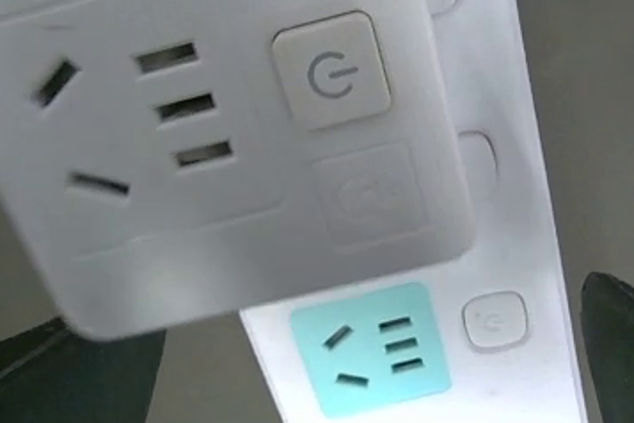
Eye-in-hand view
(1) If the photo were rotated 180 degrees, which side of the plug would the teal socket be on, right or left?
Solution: left
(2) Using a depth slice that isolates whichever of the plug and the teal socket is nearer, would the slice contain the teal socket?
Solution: no
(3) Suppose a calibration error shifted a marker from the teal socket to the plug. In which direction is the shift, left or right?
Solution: left
